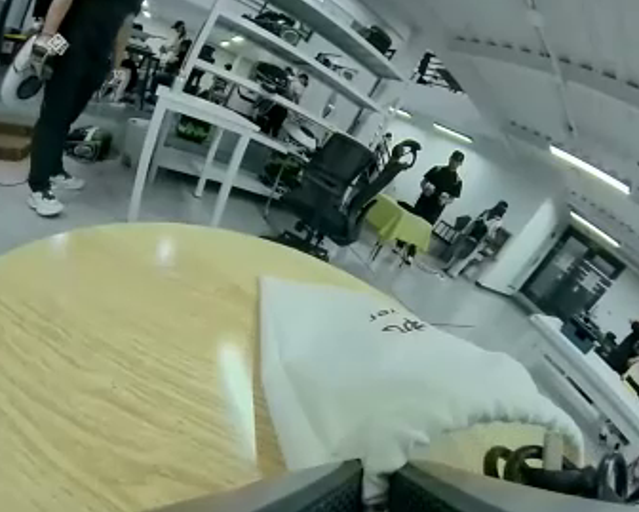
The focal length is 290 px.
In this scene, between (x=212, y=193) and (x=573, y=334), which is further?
(x=212, y=193)

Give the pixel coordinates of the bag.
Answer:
(358, 377)

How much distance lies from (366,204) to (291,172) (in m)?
1.170

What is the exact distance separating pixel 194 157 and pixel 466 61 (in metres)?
3.610

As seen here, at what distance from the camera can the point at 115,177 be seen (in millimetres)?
2127

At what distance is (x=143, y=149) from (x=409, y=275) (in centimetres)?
311.0

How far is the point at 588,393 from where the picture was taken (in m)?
0.553

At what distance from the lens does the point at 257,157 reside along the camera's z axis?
339.1 centimetres

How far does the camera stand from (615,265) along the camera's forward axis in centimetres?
416.5

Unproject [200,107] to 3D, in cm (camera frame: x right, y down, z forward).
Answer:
(-65.2, -81.9, 153.7)

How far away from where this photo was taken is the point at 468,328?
9.706ft

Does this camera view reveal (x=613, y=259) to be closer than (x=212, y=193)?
No

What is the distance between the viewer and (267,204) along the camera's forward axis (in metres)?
2.888

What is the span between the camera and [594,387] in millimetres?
540

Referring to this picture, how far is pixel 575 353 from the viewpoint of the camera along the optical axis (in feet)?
2.036

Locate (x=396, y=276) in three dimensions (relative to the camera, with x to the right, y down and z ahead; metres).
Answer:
(0.889, 0.227, 3.270)

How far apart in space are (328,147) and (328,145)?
1.5cm

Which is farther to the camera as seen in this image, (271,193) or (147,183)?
(271,193)
